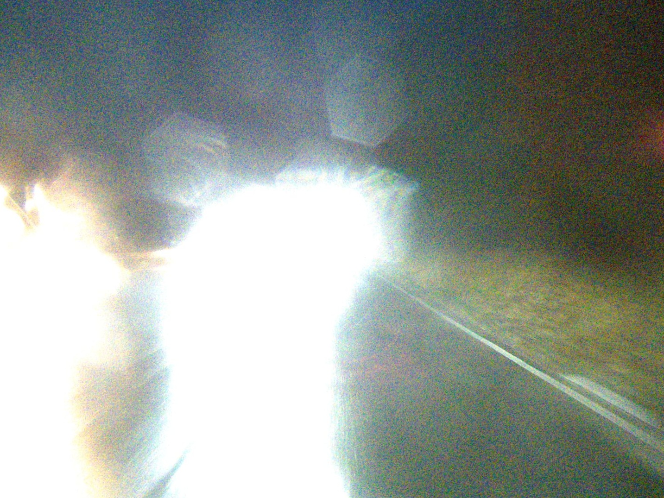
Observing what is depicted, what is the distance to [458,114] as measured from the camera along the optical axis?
3688 centimetres

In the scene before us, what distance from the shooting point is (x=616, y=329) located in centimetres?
1136

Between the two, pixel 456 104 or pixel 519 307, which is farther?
pixel 456 104

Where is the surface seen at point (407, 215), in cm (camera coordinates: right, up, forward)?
(683, 291, 6696)

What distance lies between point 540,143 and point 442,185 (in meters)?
17.8

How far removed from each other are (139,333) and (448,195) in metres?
28.8

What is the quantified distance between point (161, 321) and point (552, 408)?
8.77 metres

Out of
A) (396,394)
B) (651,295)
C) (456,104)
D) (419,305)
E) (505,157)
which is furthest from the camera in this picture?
(456,104)

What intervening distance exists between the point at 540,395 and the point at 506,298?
1101 cm

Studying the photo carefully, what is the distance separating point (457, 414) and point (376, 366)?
2.29 meters

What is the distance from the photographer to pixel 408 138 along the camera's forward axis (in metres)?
63.8

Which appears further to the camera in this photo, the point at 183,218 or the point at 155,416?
the point at 183,218

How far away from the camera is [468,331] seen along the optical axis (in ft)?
42.7

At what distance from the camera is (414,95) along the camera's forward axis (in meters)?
57.4

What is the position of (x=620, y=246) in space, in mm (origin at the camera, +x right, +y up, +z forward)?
(5951, 53, 15188)

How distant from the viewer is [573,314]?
523 inches

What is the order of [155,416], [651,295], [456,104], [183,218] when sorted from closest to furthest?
[155,416], [651,295], [456,104], [183,218]

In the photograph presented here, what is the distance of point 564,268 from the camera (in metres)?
17.5

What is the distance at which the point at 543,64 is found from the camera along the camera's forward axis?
66.5ft

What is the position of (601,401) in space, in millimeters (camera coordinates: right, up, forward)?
(2634, -1422, 7249)

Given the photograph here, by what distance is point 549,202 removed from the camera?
27.0 m

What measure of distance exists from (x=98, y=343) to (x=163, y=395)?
365 centimetres

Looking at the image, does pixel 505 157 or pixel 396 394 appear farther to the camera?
pixel 505 157
